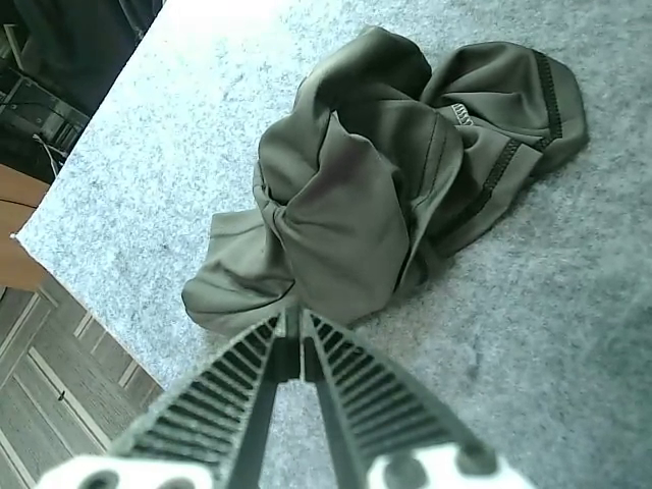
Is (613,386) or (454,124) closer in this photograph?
(613,386)

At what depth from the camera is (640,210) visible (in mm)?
235

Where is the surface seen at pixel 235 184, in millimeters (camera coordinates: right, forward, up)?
(-66, 343, 45)

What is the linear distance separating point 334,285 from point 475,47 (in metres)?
0.165

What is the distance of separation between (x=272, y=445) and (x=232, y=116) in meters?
0.241

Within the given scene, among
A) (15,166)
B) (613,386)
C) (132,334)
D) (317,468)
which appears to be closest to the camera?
(613,386)

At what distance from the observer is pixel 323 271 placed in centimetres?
24.6

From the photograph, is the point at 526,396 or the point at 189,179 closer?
the point at 526,396

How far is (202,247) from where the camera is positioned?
13.40 inches

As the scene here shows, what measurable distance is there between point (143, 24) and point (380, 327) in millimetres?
549

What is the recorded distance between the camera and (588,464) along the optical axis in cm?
21.5

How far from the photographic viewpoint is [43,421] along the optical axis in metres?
1.253

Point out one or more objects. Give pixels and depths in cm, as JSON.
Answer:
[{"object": "dark shirt", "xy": [357, 194], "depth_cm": 21.9}]

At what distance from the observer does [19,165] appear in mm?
1267

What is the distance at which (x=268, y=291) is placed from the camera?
294 mm

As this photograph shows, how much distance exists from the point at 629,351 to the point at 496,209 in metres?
0.094

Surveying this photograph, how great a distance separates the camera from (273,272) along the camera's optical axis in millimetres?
285

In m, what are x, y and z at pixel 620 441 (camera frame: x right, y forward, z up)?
(0.138, 0.213, -0.091)
